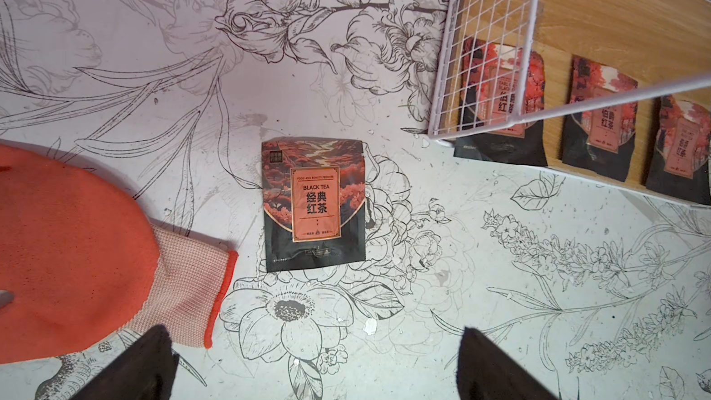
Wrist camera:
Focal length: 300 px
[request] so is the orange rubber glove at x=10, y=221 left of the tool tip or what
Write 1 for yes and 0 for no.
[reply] 1
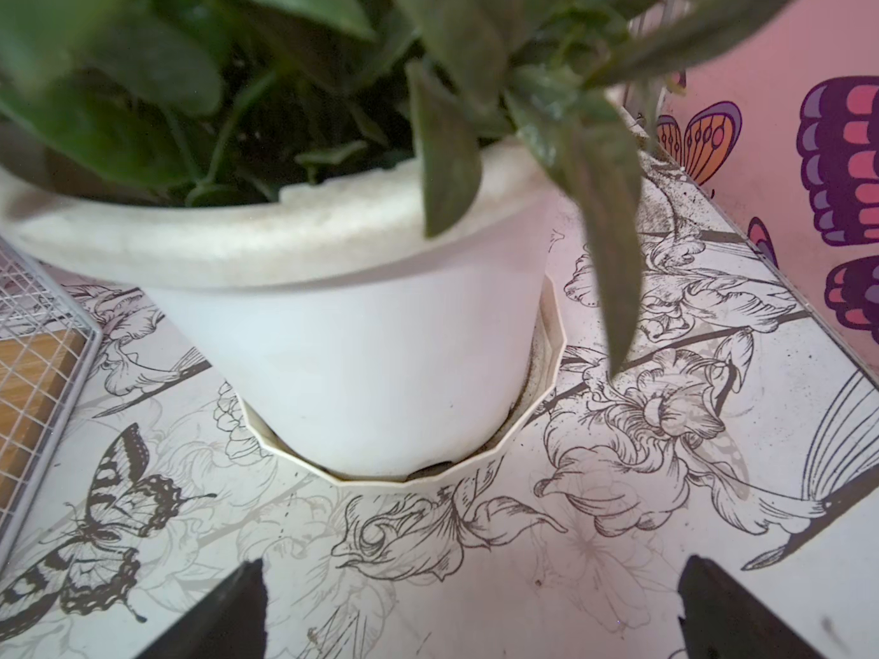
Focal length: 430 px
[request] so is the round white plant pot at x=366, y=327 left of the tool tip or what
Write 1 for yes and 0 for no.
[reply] 1
